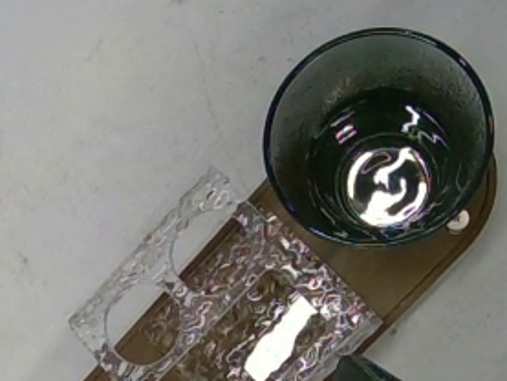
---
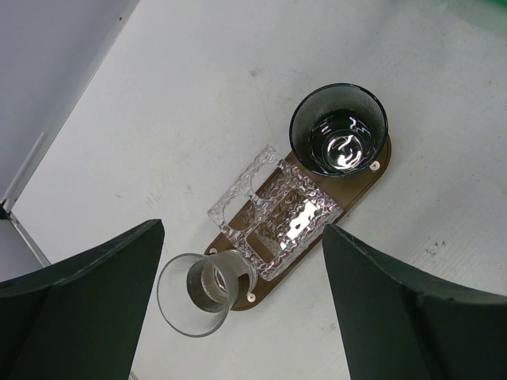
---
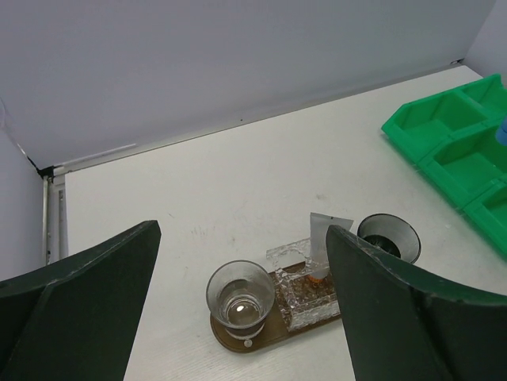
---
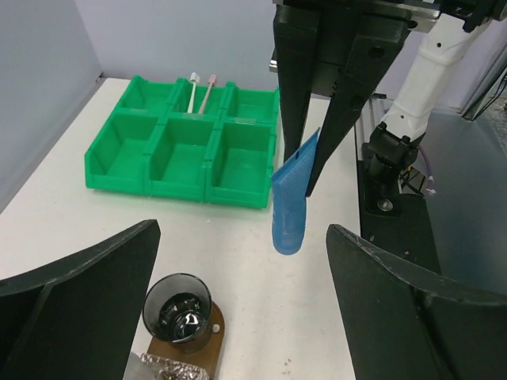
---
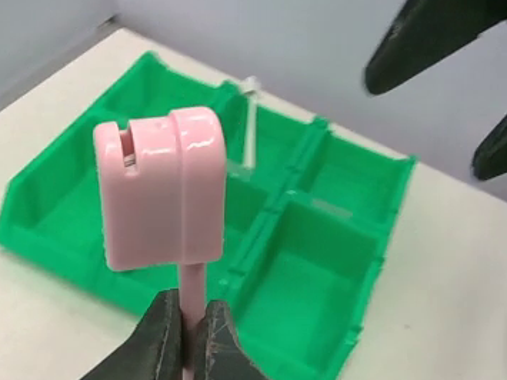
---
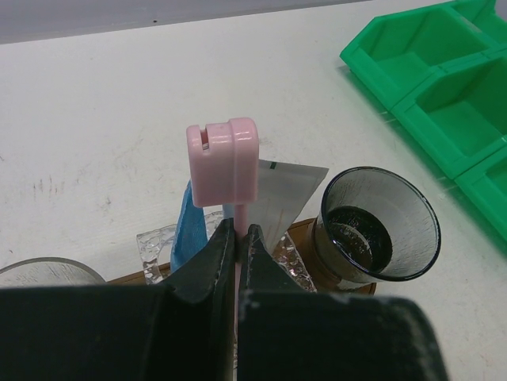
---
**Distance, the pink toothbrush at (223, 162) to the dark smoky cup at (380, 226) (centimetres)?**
Between the pink toothbrush at (223, 162) and the dark smoky cup at (380, 226), the distance is 19.7 cm.

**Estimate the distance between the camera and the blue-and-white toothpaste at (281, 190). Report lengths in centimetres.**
The blue-and-white toothpaste at (281, 190) sits 14.5 cm from the camera.

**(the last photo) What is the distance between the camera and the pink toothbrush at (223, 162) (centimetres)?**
The pink toothbrush at (223, 162) sits 9.7 cm from the camera.

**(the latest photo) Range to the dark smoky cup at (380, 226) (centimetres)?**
The dark smoky cup at (380, 226) lies at roughly 25.4 cm from the camera.

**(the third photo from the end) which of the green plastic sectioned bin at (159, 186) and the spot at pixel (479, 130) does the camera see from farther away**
From the camera's viewpoint, the farther of the green plastic sectioned bin at (159, 186) and the spot at pixel (479, 130) is the spot at pixel (479, 130).

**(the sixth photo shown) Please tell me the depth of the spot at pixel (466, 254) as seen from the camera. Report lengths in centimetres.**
As far as I can tell, the spot at pixel (466, 254) is 35.8 cm from the camera.

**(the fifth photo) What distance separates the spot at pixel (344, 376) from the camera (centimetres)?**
The spot at pixel (344, 376) sits 55.0 cm from the camera.

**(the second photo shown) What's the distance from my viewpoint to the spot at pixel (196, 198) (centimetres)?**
Measured from the camera, the spot at pixel (196, 198) is 46.6 cm away.

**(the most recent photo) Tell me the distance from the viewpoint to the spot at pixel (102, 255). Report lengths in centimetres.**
The z-distance from the camera to the spot at pixel (102, 255) is 30.1 cm.

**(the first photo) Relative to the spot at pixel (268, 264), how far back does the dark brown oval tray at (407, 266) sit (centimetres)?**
The dark brown oval tray at (407, 266) sits deeper in the scene than the spot at pixel (268, 264), by 6.5 cm.

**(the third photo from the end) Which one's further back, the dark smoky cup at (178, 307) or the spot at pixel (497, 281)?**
Comparing how far the dark smoky cup at (178, 307) and the spot at pixel (497, 281) are from the camera, the farther is the spot at pixel (497, 281).

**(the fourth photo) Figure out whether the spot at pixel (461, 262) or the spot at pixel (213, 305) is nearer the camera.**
Between the spot at pixel (213, 305) and the spot at pixel (461, 262), the one that comes first in depth is the spot at pixel (213, 305).

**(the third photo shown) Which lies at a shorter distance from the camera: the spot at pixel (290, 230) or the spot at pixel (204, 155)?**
Comparing the spot at pixel (290, 230) and the spot at pixel (204, 155), the smaller distance from the camera belongs to the spot at pixel (290, 230).

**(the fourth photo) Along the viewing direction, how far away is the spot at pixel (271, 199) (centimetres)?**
The camera is separated from the spot at pixel (271, 199) by 63.5 cm.

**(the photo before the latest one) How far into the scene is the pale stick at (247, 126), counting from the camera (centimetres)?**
Looking through the camera, the pale stick at (247, 126) is about 73.9 cm away.

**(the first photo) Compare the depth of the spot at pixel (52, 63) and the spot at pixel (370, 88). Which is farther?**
Of the spot at pixel (52, 63) and the spot at pixel (370, 88), the one sitting further away is the spot at pixel (52, 63).

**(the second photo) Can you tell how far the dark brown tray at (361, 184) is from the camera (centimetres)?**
The picture puts the dark brown tray at (361, 184) at a depth of 36.4 cm.

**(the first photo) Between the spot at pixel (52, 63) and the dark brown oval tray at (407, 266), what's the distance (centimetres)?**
The Euclidean distance from the spot at pixel (52, 63) to the dark brown oval tray at (407, 266) measures 25.9 cm.

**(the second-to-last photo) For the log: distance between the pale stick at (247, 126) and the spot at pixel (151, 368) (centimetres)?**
Going straight from the pale stick at (247, 126) to the spot at pixel (151, 368) covers 65.8 cm.

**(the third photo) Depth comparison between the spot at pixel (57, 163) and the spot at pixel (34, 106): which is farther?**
Between the spot at pixel (57, 163) and the spot at pixel (34, 106), the one lying at greater depth is the spot at pixel (57, 163).

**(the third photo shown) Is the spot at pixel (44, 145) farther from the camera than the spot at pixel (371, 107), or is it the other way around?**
Of the spot at pixel (44, 145) and the spot at pixel (371, 107), the one sitting further away is the spot at pixel (371, 107).

